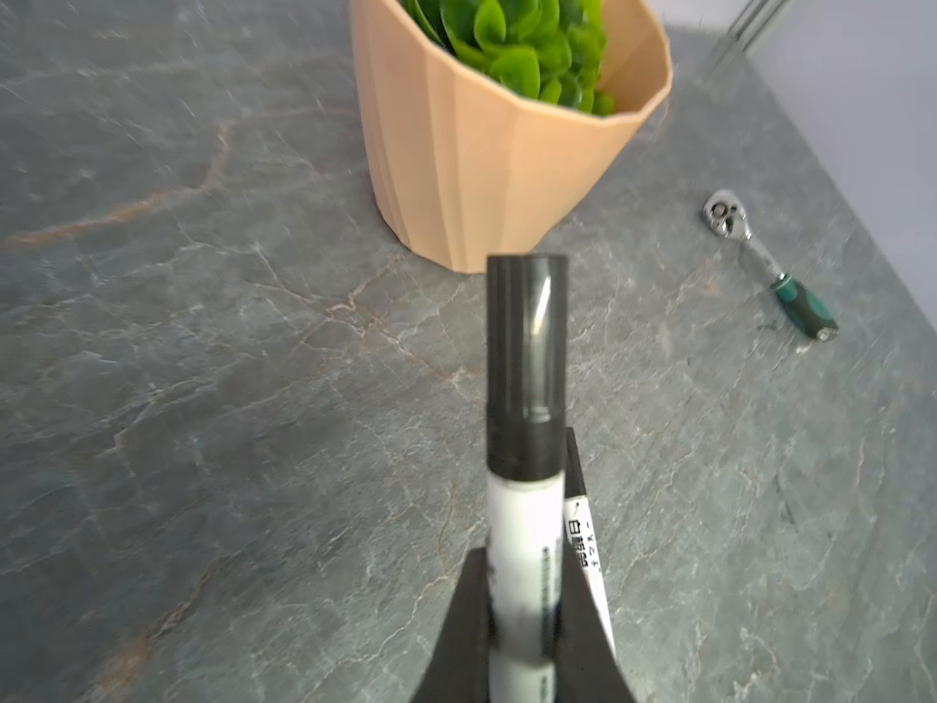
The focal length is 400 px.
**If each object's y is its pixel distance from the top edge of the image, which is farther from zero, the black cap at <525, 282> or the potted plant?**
the black cap

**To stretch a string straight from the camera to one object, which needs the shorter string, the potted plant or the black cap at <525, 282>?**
the black cap

